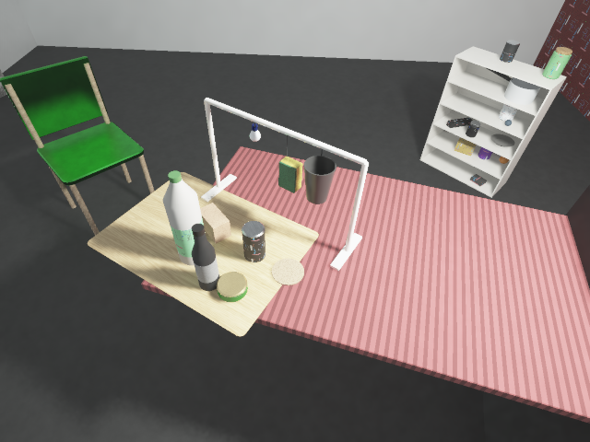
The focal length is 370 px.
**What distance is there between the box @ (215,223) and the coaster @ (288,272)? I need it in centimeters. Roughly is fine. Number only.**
27

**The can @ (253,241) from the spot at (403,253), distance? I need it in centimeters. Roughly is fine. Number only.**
48

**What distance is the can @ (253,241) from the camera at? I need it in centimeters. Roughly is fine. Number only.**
105

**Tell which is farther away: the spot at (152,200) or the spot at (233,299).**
spot at (152,200)

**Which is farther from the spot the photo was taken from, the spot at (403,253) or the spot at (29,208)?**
spot at (29,208)

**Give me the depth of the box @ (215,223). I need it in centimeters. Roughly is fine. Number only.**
113

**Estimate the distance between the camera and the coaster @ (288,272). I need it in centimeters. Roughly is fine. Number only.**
110

